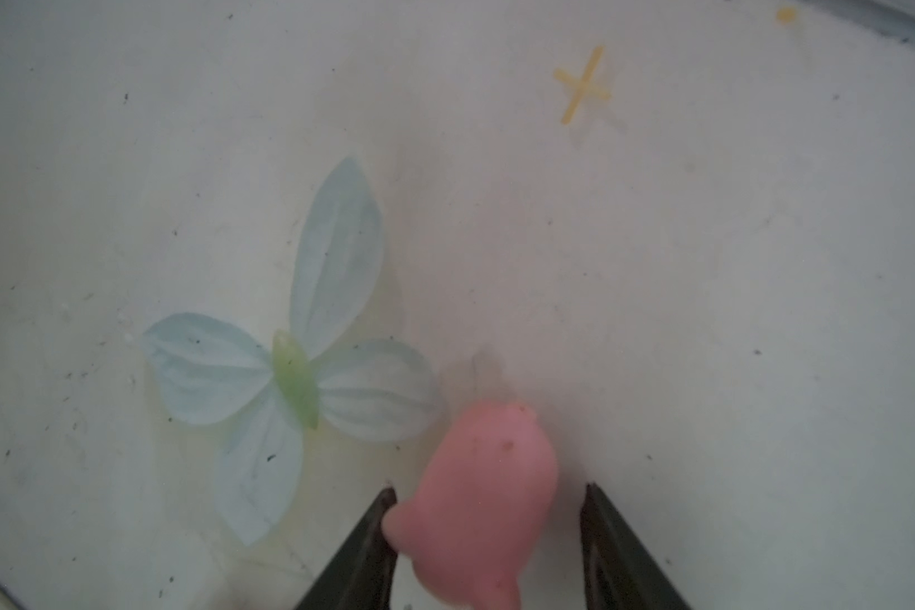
Q: Let me know the depth of the pink pig.
A: Around 3.1 inches
